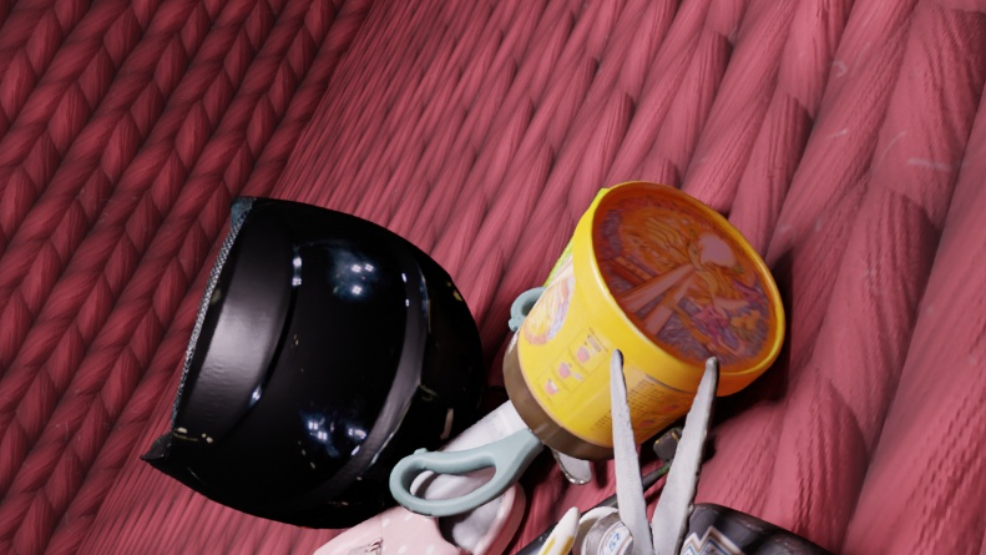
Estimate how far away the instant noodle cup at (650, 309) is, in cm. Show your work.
Edges: (712, 208), (571, 456)
Actual size across the view ≈ 15.0 cm
Size in the image = √((712 − 571)² + (456 − 208)²) = 285 px
Focal length ≈ 1140 px
Distance = focal length × actual size / size in the image = 1140 × 15.0 / 285 = 60.0 cm
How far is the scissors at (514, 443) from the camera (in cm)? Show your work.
Edges: (533, 288), (585, 482)
Actual size across the view ≈ 12.7 cm
Size in the image = √((585 − 533)² + (482 − 288)²) = 201 px
Distance = focal length × actual size / size in the image = 1140 × 12.7 / 201 = 72.0 cm
